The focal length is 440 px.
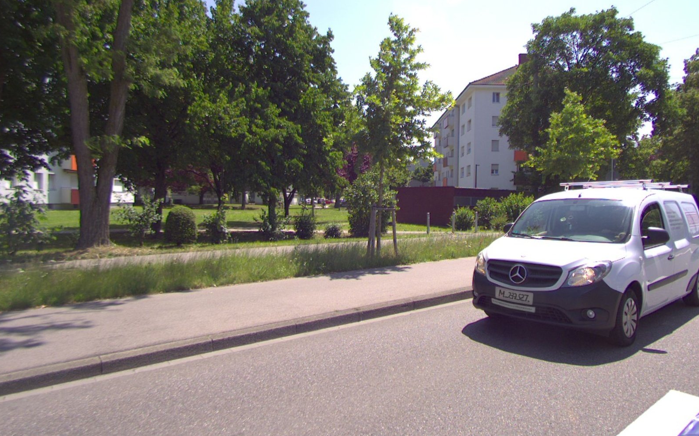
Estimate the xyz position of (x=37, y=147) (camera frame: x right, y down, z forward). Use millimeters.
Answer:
(-11548, -2514, 16289)

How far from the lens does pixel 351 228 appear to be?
18.2m

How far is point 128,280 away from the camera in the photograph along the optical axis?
6.72 metres

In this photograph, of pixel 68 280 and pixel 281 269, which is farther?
pixel 281 269

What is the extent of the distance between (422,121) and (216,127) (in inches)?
299

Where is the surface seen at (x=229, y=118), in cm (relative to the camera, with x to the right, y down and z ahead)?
(-399, -318, 1446)

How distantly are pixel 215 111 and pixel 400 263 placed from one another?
798cm

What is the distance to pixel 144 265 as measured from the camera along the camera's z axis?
7520 mm

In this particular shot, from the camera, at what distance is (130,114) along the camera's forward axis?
15674mm

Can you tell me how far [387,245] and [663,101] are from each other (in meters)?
22.2

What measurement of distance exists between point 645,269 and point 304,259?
5873mm

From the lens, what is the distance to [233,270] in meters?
7.81

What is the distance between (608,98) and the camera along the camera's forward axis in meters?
24.7

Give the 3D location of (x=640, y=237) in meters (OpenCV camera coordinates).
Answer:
(3.36, 0.22, 4.99)

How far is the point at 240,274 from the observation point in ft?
25.3

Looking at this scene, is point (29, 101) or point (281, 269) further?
point (29, 101)

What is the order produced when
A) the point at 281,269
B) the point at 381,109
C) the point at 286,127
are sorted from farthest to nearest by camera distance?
the point at 286,127
the point at 381,109
the point at 281,269

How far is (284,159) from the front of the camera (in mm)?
15883

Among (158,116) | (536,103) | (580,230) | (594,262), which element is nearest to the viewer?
(594,262)

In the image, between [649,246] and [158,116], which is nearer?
[649,246]

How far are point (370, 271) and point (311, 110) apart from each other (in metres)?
10.7

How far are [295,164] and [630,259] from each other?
13.7 m

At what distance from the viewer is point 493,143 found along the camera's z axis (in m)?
49.4
